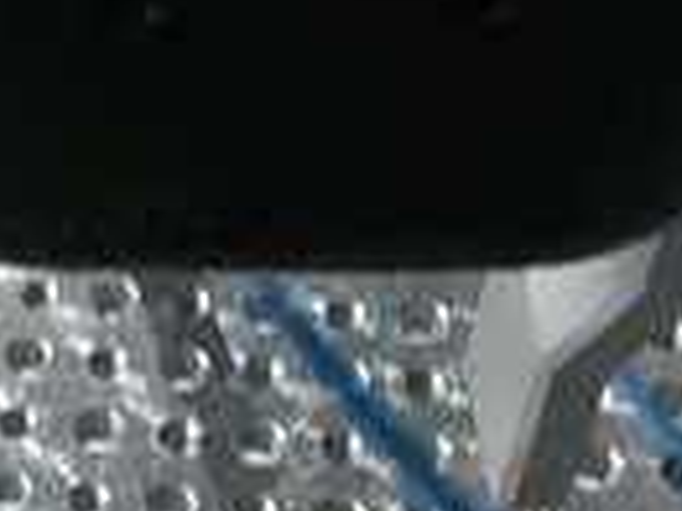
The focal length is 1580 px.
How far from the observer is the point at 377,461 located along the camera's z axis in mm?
273

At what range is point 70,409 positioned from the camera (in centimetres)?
27.4

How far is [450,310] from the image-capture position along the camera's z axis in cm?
29.4

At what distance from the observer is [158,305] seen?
29.0 centimetres

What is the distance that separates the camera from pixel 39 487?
263 mm

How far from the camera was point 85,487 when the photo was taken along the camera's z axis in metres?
0.27

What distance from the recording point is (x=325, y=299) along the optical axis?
293 millimetres

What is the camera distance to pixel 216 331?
0.942 feet

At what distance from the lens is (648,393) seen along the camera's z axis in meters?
0.29
